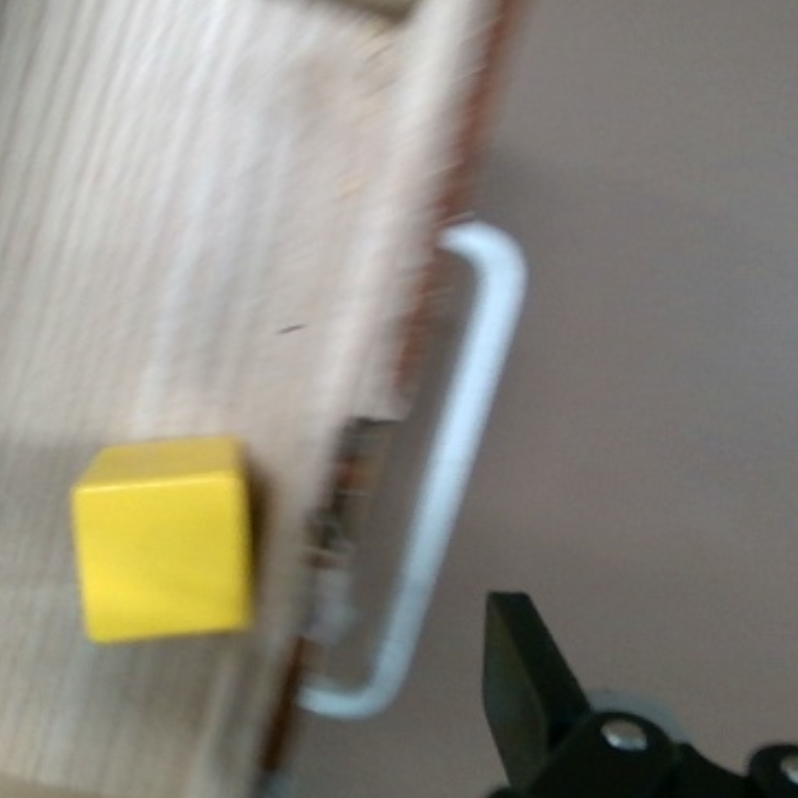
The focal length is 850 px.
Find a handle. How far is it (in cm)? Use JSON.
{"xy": [448, 457], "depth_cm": 29.3}
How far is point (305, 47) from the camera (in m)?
0.282
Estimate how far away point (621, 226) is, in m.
0.412
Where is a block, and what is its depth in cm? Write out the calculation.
Pixel: (165, 538)
Opposite edges: (73, 547), (256, 531)
Size in the image = sqrt((256 - 73)^2 + (547 - 531)^2) = 184 px
Real size ≈ 5.4 cm
Depth = focal length * real size / size in the image = 850 * 5.4 / 184 = 24.9 cm
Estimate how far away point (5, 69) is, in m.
0.275
